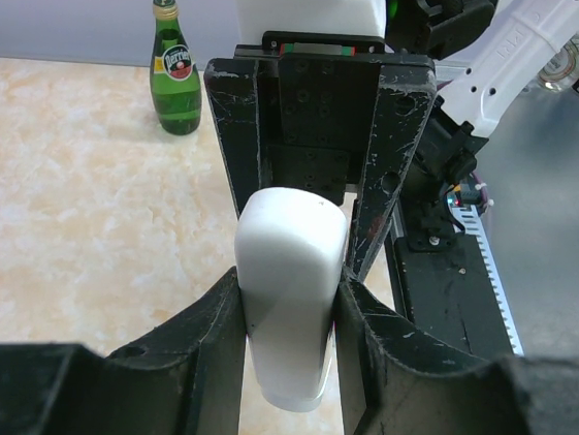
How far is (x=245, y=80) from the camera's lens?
153 millimetres

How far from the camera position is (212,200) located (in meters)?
0.544

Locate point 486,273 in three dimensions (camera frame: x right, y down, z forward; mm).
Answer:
(257, 73, 523)

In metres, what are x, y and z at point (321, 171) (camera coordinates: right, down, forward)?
(0.015, -0.022, 0.196)

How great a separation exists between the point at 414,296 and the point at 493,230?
17.0 centimetres

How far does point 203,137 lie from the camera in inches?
23.78

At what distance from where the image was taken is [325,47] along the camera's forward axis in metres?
0.160

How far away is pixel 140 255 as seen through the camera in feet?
1.605

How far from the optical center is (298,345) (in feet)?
0.431

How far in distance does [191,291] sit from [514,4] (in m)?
0.456

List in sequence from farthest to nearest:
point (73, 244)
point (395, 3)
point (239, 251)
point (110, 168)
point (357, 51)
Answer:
point (110, 168) → point (73, 244) → point (395, 3) → point (357, 51) → point (239, 251)

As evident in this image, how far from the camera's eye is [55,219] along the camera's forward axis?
1.648ft

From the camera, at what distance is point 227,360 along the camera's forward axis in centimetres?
9.8

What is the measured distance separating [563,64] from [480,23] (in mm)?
624

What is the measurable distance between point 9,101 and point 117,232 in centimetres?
29.7

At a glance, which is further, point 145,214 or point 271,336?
point 145,214

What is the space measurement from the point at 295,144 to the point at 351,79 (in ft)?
0.132

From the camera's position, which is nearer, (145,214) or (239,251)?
(239,251)

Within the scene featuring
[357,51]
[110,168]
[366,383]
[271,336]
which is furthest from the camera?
[110,168]

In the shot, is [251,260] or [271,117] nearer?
[251,260]

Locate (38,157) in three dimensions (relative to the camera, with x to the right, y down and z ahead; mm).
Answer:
(-345, -82, 550)

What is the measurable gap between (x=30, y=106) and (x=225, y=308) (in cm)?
64.9

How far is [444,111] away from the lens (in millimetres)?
460
